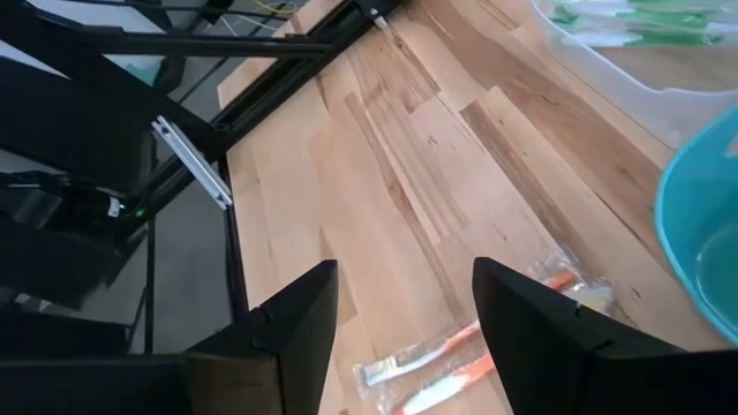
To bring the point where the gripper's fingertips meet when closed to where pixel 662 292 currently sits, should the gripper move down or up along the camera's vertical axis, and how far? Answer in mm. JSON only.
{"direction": "down", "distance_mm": 35}

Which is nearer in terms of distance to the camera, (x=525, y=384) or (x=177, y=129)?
(x=525, y=384)

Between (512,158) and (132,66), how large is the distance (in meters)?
0.461

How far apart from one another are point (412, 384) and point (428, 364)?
0.067 feet

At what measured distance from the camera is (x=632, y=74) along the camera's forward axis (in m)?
0.297

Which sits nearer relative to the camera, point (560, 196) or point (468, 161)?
point (560, 196)

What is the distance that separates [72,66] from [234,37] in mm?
183

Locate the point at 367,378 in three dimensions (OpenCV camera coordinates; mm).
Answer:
(-7, 147, 319)

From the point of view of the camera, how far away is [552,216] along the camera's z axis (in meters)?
0.289

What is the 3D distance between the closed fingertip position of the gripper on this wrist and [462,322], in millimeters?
208

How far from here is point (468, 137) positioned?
0.358 meters

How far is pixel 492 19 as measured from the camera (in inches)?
15.69

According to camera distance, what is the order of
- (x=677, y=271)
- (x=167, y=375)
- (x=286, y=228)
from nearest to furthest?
(x=167, y=375)
(x=677, y=271)
(x=286, y=228)

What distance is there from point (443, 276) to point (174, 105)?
1.428 ft

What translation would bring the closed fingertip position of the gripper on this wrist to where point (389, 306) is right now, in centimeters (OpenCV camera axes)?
(0.2, 7.0, 22.5)

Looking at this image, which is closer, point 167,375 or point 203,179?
point 167,375

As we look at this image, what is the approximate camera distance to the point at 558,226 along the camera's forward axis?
0.931 ft

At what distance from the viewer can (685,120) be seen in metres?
0.264

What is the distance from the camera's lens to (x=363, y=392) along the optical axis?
1.036ft

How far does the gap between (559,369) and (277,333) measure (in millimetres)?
50

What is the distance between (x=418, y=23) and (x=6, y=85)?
2890 mm

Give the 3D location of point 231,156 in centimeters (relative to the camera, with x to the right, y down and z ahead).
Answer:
(-22.2, -7.8, 57.4)

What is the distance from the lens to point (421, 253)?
338 millimetres

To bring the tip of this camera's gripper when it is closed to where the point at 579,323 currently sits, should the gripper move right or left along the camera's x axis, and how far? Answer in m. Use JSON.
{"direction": "right", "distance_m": 0.026}

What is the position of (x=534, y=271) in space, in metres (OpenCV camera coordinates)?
(0.119, 0.048, 0.281)

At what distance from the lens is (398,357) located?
0.311 meters

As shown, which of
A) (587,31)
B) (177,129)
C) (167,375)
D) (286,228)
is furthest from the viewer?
(177,129)
